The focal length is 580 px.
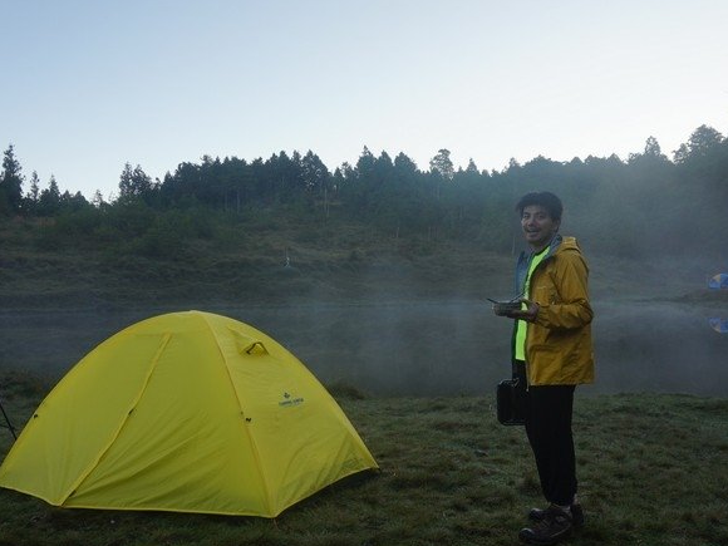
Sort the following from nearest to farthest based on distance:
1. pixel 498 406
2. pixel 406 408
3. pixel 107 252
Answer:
pixel 498 406 → pixel 406 408 → pixel 107 252

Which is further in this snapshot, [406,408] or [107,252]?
[107,252]

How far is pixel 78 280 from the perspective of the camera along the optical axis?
44127 millimetres

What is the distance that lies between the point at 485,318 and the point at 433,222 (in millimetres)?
46427

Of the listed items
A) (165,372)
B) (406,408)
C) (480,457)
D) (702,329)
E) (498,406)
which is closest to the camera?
(498,406)

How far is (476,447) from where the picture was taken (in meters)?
7.15

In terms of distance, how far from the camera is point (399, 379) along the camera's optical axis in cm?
1511

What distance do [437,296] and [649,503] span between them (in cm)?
4977

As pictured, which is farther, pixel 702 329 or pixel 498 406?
pixel 702 329

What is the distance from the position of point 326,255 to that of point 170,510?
2237 inches

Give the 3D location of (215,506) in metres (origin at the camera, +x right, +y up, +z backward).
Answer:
(-1.21, -1.91, -4.69)

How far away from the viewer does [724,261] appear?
71.6 meters

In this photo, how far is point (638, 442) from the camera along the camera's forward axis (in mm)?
7368

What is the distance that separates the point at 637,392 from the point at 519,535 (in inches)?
356

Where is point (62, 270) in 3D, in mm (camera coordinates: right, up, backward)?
(-23711, 175, -45509)

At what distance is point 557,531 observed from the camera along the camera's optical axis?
419 centimetres

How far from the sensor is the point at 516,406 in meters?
4.33

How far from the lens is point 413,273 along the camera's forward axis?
61.2 m

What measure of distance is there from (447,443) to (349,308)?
36.1 meters

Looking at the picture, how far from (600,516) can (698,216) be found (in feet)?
286

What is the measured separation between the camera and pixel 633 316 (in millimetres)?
35892

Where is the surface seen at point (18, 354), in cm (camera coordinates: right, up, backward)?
(-1133, -268, -1889)
